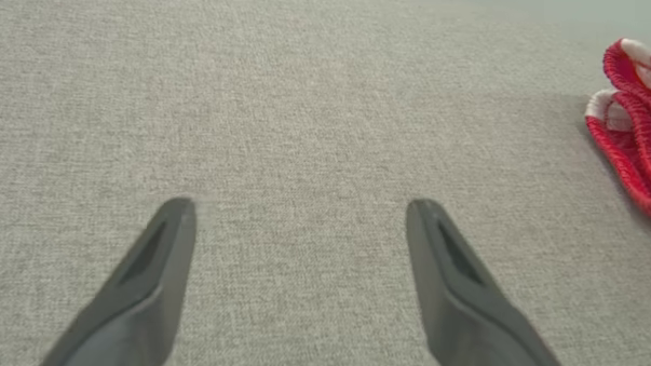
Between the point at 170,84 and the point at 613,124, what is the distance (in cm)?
23.1

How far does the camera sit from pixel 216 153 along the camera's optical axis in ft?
0.68

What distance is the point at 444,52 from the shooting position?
0.33 metres

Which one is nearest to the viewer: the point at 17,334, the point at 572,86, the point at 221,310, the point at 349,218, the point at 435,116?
the point at 17,334

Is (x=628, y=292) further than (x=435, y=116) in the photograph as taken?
No

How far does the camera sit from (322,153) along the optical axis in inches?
8.84

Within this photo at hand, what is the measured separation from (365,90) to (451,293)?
199mm

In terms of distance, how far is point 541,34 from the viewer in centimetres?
42.0

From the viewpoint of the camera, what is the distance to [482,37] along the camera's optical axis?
37.4cm

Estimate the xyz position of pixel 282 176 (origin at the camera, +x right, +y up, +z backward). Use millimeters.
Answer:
(-17, 3, -209)

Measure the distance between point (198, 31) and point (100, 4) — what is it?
5.5 cm

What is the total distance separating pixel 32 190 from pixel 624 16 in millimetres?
964

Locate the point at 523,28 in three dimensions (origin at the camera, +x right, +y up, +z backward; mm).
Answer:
(152, 119, -418)

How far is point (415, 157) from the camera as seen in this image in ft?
0.79

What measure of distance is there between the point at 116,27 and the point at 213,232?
138 mm

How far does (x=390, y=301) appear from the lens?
7.14 inches

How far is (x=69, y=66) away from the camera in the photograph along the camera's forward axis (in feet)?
0.73

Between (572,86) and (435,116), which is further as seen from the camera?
(572,86)

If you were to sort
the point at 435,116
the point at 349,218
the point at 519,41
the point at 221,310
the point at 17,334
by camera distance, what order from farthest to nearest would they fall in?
the point at 519,41, the point at 435,116, the point at 349,218, the point at 221,310, the point at 17,334

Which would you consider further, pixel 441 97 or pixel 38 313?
pixel 441 97

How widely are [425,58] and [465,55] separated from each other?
0.04m

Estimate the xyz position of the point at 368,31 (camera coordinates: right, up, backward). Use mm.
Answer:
(26, 93, -328)

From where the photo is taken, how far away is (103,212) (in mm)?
173
